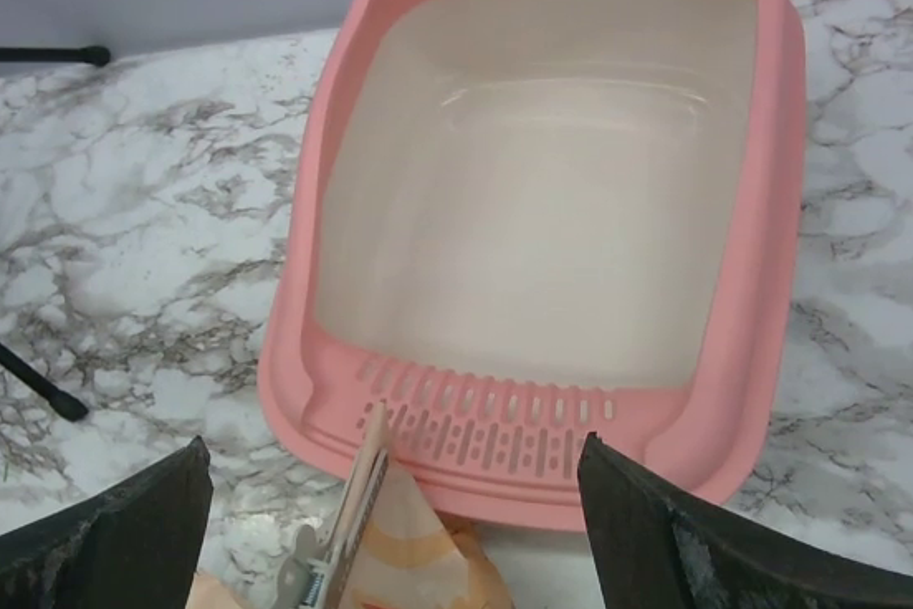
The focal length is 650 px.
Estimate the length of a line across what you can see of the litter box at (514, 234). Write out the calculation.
True size ≈ 26.1 cm
Edges: (293, 210), (793, 266)
Size in pixels = √((793 − 293)² + (266 − 210)²) = 503 px
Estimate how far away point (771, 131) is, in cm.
29.2
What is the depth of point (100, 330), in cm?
54.6
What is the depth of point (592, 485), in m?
0.140
